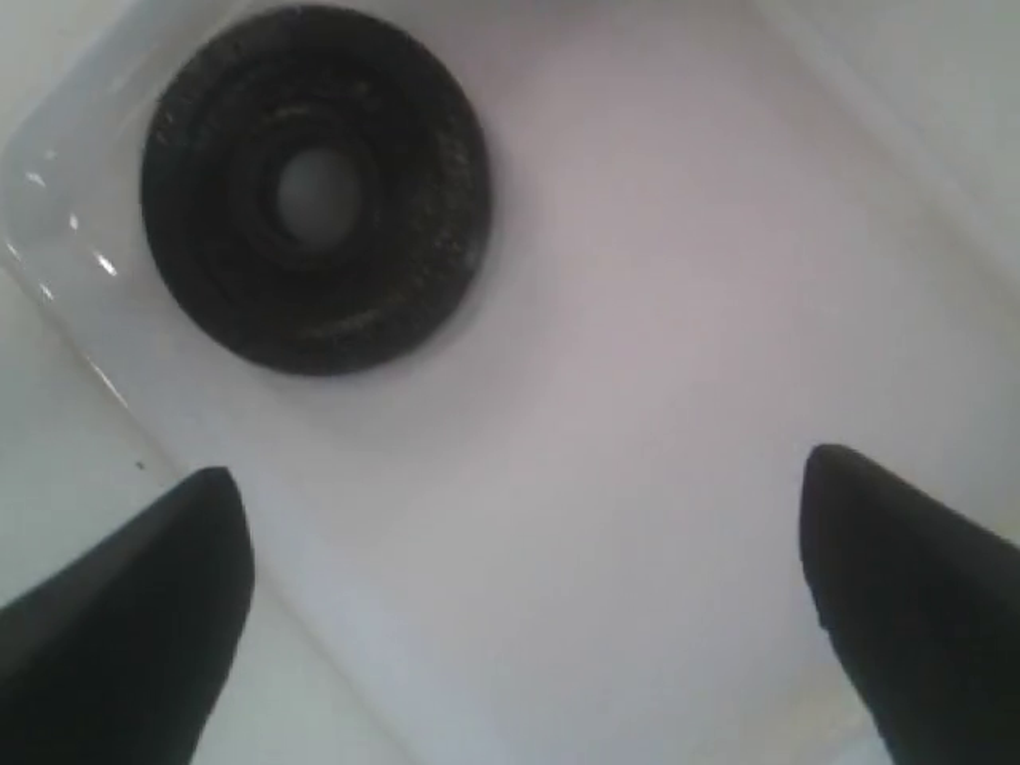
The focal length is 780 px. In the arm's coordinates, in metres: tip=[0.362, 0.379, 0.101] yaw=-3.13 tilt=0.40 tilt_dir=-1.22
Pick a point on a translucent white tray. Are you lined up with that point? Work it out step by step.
Translucent white tray: at (636, 400)
Going straight down, the gripper lands at: (545, 476)
Gap right in the image ≈ 0.023 m
Gap up in the image ≈ 0.020 m
Image right, in the arm's axes = (cos(yaw), sin(yaw)) = (cos(-3.13), sin(-3.13)) = (-1.000, -0.012)
Image up, in the arm's axes = (-sin(yaw), cos(yaw)) = (0.012, -1.000)
Move = gap right × image right + gap up × image up = 0.023 × (-1.000, -0.012) + 0.020 × (0.012, -1.000) = (-0.023, -0.020) m
New position = tip + move = (0.362, 0.379) + (-0.023, -0.020) = (0.339, 0.359) m
Distance to move = √((-0.023)² + (-0.020)²) = 0.030 m
Lined up (within 0.02 m)? 0.030 ≥ 0.02, so no
